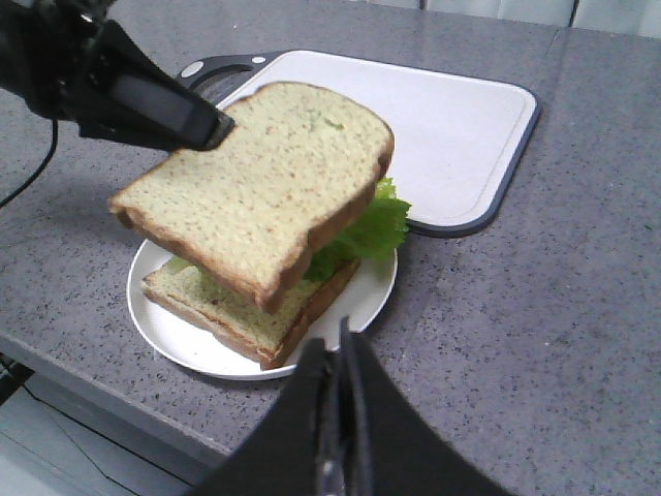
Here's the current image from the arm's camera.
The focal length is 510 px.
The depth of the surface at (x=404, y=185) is 42.5 cm.
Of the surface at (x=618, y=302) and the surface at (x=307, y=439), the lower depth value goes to the surface at (x=307, y=439).
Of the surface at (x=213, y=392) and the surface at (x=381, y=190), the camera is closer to the surface at (x=213, y=392).
